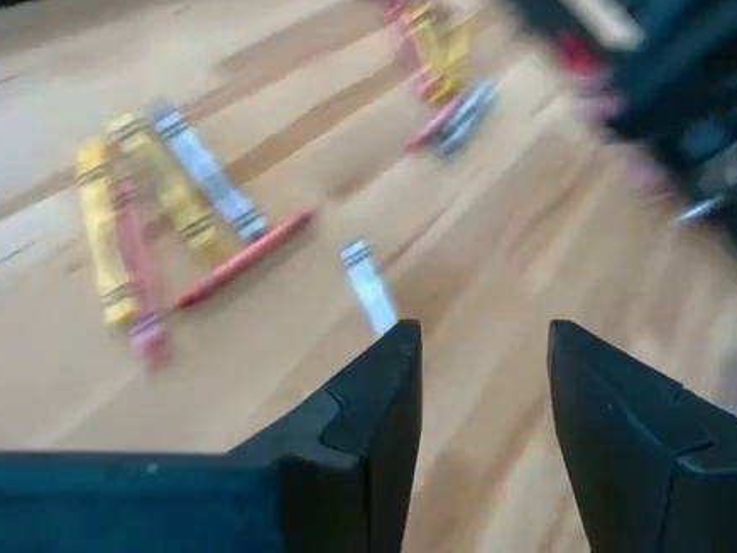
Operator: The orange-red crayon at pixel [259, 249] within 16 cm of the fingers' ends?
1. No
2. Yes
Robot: 1
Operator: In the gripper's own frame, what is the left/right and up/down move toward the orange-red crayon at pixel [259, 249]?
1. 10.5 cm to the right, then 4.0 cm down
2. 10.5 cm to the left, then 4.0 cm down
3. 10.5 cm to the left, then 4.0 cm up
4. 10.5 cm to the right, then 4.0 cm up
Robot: 2
